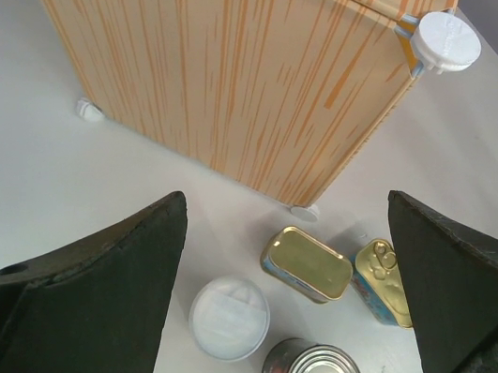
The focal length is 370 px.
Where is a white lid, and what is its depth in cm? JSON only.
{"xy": [229, 316], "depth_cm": 29.9}
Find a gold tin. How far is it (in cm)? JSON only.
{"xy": [295, 259], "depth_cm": 40.2}
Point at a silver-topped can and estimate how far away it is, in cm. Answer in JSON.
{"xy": [295, 360], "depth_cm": 31.1}
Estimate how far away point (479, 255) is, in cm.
8.2
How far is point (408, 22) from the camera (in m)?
0.20
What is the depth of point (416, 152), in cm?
56.3
